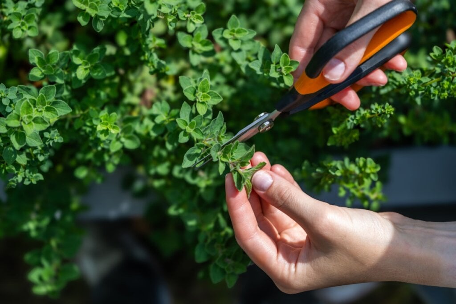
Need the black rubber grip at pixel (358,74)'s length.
4.3 in.
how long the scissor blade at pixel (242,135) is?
3.0 in.
